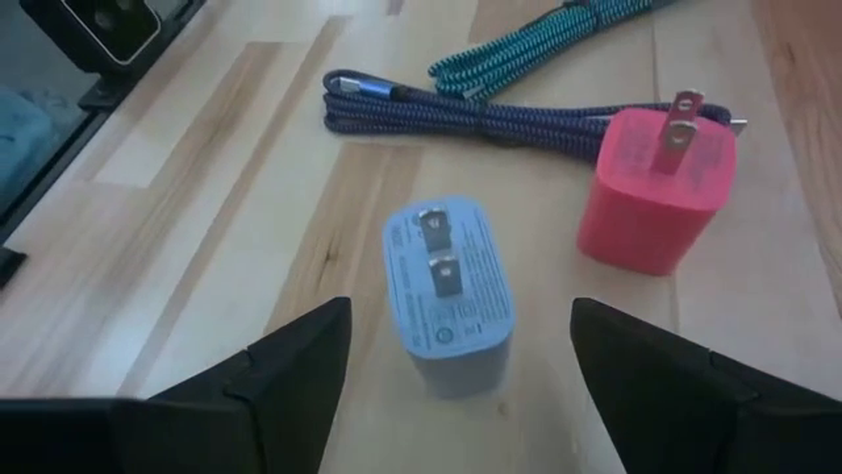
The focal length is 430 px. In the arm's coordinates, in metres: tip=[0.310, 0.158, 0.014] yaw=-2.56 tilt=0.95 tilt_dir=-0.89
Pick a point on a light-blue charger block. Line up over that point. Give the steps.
Light-blue charger block: at (447, 292)
Spot straight below the gripper: (464, 312)
Gap right in the image ≈ -0.004 m
Gap up in the image ≈ 0.000 m
Image right, in the arm's axes = (cos(yaw), sin(yaw)) = (cos(-2.56), sin(-2.56)) = (-0.836, -0.549)
Image up, in the arm's axes = (-sin(yaw), cos(yaw)) = (0.549, -0.836)
Move = gap right * image right + gap up * image up = -0.004 * (-0.836, -0.549) + 0.000 * (0.549, -0.836) = (0.003, 0.002) m
New position = tip + move = (0.310, 0.158) + (0.003, 0.002) = (0.313, 0.160) m
Distance to move = sqrt(0.003^2 + 0.002^2) = 0.004 m
Lined up already (within 0.02 m)? 0.004 < 0.02, so yes
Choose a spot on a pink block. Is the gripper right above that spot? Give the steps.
Pink block: at (654, 191)
Spot straight below the gripper: (464, 312)
Gap right in the image ≈ 0.052 m
Gap up in the image ≈ 0.029 m
Image right, in the arm's axes = (cos(yaw), sin(yaw)) = (cos(-2.56), sin(-2.56)) = (-0.836, -0.549)
Image up, in the arm's axes = (-sin(yaw), cos(yaw)) = (0.549, -0.836)
Move = gap right * image right + gap up * image up = 0.052 * (-0.836, -0.549) + 0.029 * (0.549, -0.836) = (-0.028, -0.053) m
New position = tip + move = (0.310, 0.158) + (-0.028, -0.053) = (0.282, 0.105) m
Distance to move = sqrt((-0.028)^2 + (-0.053)^2) = 0.060 m
Lined up (within 0.02 m)? 0.060 >= 0.02, so no
